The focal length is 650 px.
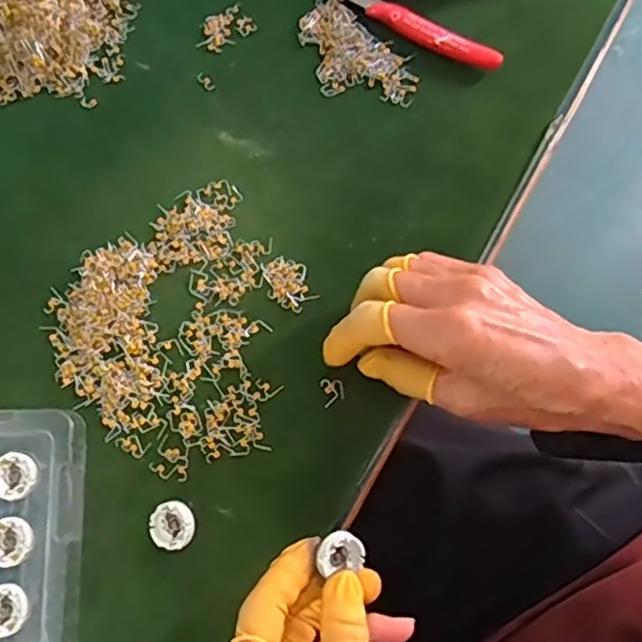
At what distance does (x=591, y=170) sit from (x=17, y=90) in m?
1.20

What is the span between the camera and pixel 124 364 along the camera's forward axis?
34.6 cm

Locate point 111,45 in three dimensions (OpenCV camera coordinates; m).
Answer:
(-0.134, -0.175, 0.402)

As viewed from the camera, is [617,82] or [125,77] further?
[617,82]

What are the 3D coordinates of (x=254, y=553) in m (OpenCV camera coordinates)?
(-0.034, 0.120, 0.332)

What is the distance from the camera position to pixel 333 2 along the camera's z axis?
427 millimetres

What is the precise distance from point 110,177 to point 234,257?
92mm

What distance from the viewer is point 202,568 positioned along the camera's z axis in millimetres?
327

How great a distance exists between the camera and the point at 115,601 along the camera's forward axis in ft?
1.04

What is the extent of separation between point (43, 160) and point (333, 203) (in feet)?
0.58

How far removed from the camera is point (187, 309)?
361 millimetres

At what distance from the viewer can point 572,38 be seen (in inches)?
17.58

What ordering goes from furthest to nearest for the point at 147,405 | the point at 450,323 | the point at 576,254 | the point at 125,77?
the point at 576,254, the point at 125,77, the point at 147,405, the point at 450,323

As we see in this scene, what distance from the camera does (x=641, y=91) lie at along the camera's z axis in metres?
1.32

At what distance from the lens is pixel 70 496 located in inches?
12.65

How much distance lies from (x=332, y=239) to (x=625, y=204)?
1107mm

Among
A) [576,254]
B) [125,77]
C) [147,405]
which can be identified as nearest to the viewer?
[147,405]

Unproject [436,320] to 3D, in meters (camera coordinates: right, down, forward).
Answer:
(0.052, 0.000, 0.296)

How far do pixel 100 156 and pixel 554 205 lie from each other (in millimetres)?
1134

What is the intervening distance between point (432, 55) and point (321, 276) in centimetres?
17.2

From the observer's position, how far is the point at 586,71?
1.447ft

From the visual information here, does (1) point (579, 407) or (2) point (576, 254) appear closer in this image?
(1) point (579, 407)
